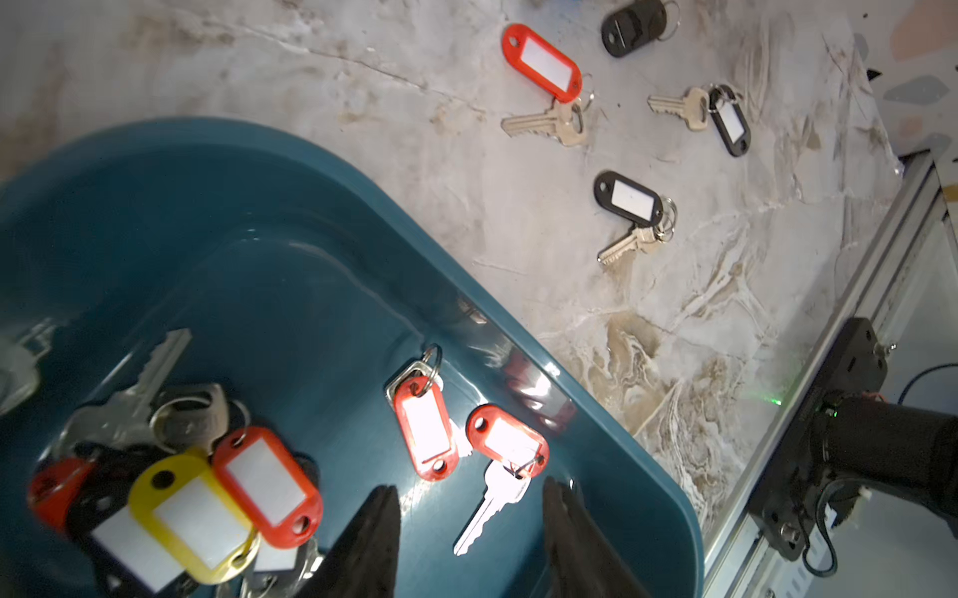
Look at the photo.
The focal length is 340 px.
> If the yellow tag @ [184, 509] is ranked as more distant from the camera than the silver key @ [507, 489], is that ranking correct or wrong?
wrong
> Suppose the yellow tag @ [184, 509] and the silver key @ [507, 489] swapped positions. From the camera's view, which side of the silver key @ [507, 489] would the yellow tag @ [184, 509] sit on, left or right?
right
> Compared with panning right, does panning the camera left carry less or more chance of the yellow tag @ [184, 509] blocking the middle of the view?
more
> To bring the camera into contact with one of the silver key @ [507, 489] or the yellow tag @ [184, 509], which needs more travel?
the silver key
